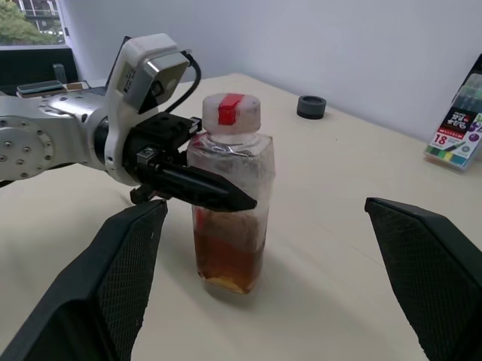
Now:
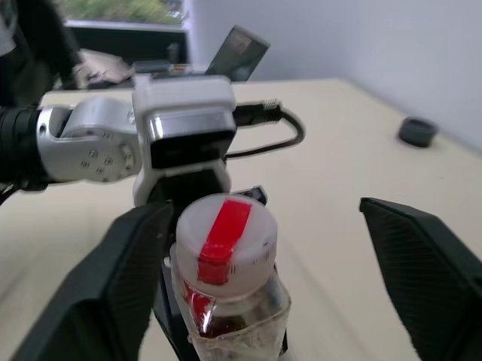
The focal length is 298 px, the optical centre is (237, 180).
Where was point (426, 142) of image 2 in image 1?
[320, 113]
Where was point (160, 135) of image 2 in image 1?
moved
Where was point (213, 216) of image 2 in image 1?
moved
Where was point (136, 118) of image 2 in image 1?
moved
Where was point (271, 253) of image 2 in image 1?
moved
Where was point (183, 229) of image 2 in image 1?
moved
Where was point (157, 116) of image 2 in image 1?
moved
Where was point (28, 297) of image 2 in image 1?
out of view
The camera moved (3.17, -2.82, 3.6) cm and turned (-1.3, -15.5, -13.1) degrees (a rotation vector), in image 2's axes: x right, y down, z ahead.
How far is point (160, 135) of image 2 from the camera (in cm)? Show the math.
Match in image 1: it moved, so can't triangulate
Depth by eye ≈ 12.8 cm
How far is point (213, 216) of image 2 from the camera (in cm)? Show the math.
Match in image 1: it moved, so can't triangulate
Depth by eye ≈ 11.5 cm
